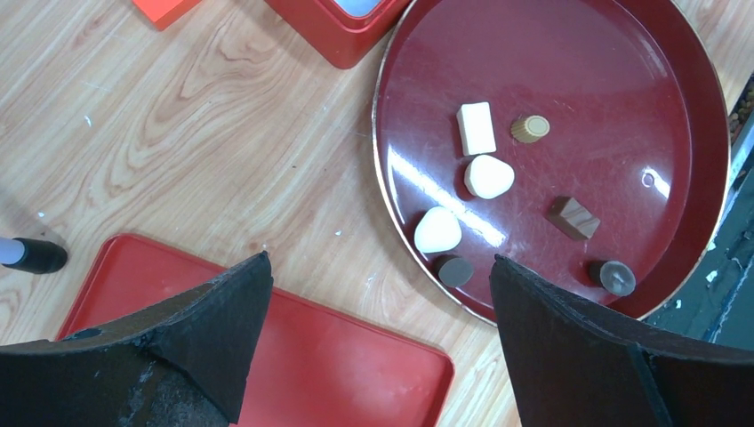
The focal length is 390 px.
If the robot was trying to centre the plate seen at column 569, row 71, did its aim overshoot to the left?

Yes

Suppose the right side of the image were blacked out. Would the part of the plate seen at column 569, row 71 be hidden?

Yes

If every pixel's y were replaced by height minus y, which side would the brown square seen at column 573, row 218 land on, left or right?

Right

Rotate this picture by 180°. Which side is the flat red lid seen at column 267, row 374 on relative to the cream heart seen at column 488, row 176, right or left?

Right

If you read the image row by row starting at the top edge, which of the flat red lid seen at column 267, row 374 or the white bar seen at column 476, row 127 comes up first?

The white bar

